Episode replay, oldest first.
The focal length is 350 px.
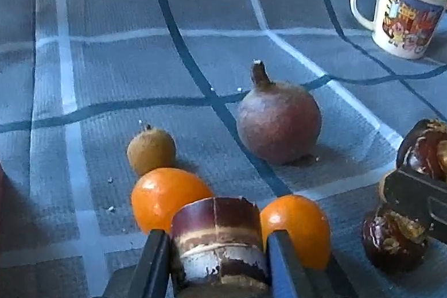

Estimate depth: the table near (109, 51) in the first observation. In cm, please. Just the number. 27.9
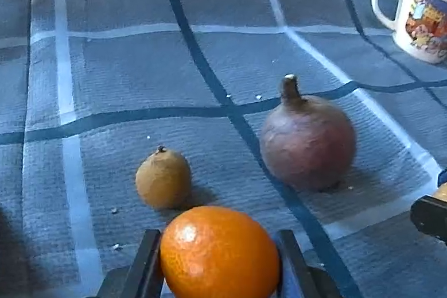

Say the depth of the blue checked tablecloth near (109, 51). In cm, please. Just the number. 24.7
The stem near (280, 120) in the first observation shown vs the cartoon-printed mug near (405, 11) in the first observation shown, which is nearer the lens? stem
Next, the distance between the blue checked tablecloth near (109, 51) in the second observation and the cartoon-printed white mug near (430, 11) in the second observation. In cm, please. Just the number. 31.6
